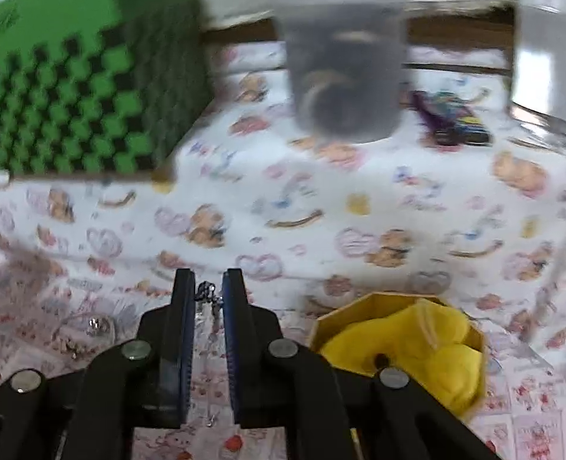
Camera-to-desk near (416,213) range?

about 219 mm

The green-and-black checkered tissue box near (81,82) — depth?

about 172 mm

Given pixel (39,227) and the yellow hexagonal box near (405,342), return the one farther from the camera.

pixel (39,227)

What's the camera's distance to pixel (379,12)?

about 172 mm

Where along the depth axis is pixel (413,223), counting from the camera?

about 226 mm

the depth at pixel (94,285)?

about 320 mm

